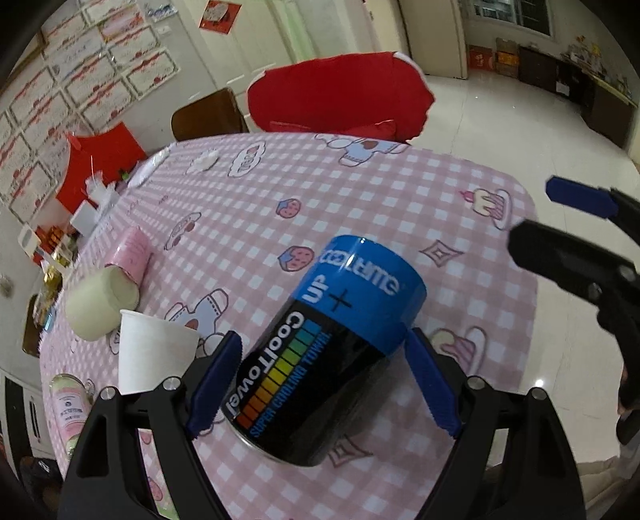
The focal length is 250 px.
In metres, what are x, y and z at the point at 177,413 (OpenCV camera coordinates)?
(-0.048, 0.049, 0.062)

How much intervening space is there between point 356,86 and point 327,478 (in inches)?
23.39

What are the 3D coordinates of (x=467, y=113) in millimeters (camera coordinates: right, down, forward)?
(1223, -1289, 1502)

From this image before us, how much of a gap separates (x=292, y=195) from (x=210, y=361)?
212mm

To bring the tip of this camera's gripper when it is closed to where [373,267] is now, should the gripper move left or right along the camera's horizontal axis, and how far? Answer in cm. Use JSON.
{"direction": "right", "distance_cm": 2.3}

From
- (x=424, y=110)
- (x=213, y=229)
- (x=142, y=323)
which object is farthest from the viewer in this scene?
(x=424, y=110)

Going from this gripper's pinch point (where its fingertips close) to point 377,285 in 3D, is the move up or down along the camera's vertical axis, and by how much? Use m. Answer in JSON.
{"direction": "up", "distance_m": 0.027}

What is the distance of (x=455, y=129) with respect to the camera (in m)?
1.42

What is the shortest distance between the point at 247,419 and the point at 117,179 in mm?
972

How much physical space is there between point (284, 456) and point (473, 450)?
0.07 metres

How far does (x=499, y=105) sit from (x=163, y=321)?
9.049 feet

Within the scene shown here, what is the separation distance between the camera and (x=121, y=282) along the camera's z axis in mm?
220

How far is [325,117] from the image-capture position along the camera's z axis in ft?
1.68

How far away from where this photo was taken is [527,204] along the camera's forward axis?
173 mm

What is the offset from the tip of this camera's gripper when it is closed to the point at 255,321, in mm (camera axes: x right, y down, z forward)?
(-53, 8, 60)

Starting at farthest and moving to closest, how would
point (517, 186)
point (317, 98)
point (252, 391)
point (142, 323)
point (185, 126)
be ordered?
point (185, 126) > point (317, 98) > point (517, 186) > point (142, 323) > point (252, 391)

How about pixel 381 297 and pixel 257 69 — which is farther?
pixel 257 69

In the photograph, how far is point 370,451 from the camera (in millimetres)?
118

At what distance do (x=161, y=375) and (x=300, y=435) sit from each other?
0.382 feet

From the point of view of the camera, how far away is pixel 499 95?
1633 mm

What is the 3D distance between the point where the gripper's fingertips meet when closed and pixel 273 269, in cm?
10.0

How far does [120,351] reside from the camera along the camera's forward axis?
13.4cm

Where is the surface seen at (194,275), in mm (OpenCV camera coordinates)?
(-137, 9, 242)

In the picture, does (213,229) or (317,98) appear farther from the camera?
(317,98)

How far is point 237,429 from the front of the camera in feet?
0.28

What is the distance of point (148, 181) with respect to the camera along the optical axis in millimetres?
502

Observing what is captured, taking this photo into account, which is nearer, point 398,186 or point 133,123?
point 398,186
